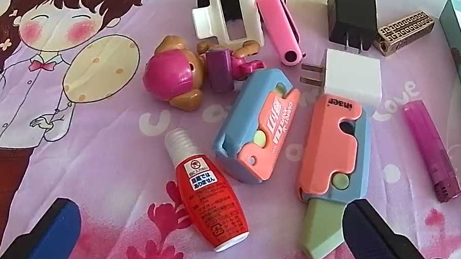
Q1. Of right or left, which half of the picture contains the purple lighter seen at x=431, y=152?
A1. Right.

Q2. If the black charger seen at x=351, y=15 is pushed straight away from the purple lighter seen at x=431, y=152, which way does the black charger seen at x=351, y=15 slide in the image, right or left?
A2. Left.

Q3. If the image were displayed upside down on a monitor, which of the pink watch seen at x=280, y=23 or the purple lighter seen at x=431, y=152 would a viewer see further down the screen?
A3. The pink watch.

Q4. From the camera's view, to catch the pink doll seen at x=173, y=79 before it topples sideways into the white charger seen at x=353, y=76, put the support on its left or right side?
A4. Right.

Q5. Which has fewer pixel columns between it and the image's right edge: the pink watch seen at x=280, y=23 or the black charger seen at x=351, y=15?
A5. The black charger.

